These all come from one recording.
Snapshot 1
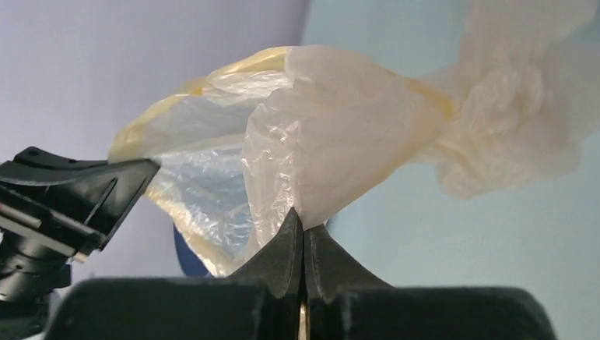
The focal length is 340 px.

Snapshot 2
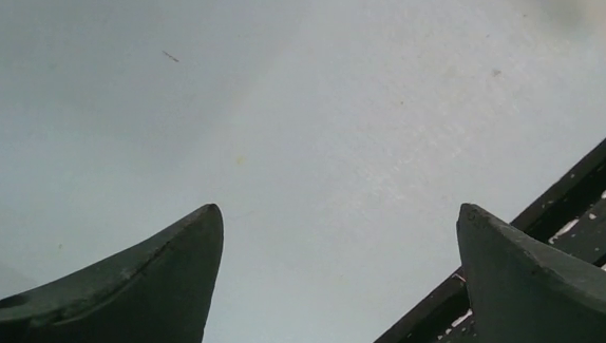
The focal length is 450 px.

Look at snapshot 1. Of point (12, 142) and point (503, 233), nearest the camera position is point (503, 233).
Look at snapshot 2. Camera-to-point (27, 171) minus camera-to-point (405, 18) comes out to 4.3 cm.
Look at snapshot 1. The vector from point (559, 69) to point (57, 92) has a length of 84.3 cm.
